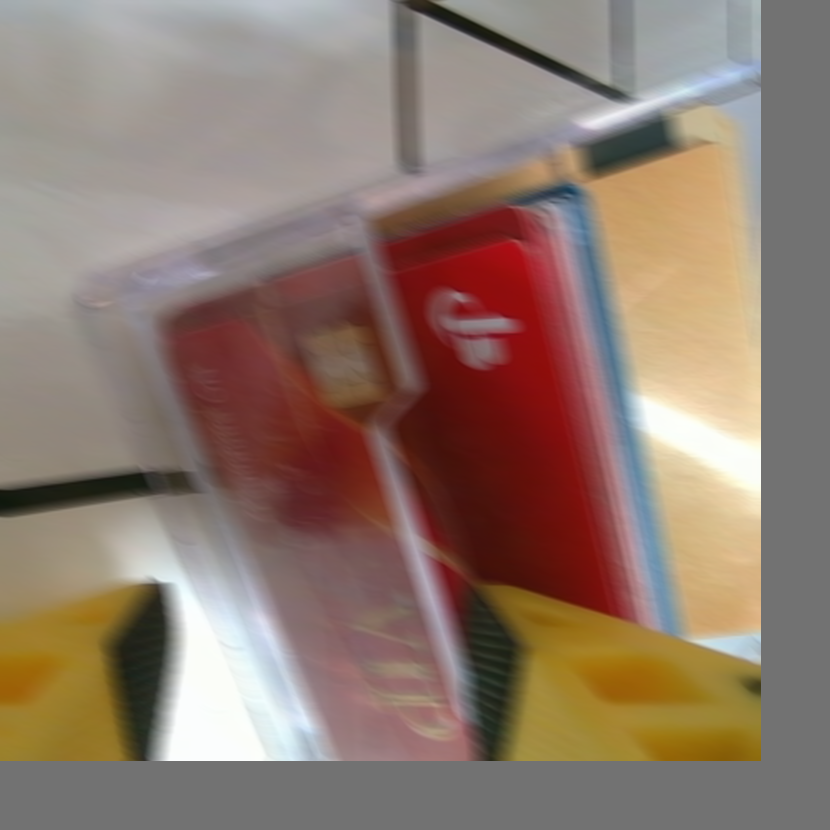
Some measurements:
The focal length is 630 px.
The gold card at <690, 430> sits 66 millimeters from the gripper's fingertips.
